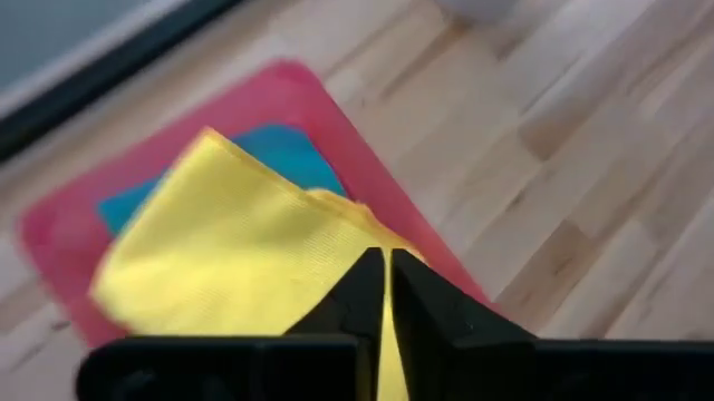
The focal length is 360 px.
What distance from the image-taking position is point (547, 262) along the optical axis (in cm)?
31.1

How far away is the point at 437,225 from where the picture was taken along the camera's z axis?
0.30 m

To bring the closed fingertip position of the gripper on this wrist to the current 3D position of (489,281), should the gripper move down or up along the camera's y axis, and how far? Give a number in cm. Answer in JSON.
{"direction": "down", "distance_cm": 4.5}

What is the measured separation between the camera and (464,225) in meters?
0.31

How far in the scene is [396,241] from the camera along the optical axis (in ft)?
0.86

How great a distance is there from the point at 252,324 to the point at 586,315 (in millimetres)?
274

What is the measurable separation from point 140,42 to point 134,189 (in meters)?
0.12

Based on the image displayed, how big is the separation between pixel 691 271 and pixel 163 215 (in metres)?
0.45

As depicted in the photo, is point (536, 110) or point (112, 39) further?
point (536, 110)

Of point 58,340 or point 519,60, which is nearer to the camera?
point 58,340

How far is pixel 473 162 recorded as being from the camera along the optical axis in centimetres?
31.9

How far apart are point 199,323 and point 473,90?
11.54 inches

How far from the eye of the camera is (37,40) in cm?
27.7

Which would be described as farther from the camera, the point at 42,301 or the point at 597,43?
the point at 597,43

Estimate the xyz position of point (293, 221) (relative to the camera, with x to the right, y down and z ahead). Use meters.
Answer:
(-0.044, 0.012, 0.242)

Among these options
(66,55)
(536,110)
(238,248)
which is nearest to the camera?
(238,248)

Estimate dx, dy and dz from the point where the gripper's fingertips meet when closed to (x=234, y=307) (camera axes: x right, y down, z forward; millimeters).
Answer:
(-88, 46, 116)

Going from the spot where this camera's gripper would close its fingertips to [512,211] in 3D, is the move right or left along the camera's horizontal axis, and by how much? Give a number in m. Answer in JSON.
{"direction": "right", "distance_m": 0.124}

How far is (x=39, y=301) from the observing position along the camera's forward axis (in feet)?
0.80

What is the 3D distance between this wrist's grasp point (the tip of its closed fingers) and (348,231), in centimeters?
13.7

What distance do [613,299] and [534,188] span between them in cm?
11.7

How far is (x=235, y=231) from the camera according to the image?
23.8 cm

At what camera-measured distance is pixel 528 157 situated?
12.91 inches

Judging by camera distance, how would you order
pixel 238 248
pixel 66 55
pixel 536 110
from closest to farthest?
pixel 238 248, pixel 66 55, pixel 536 110

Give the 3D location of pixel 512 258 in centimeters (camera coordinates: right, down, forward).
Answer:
(13.0, 4.7, 30.6)

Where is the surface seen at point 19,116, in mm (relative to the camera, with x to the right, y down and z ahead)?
(-245, -63, 258)

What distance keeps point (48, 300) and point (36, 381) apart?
5.1cm
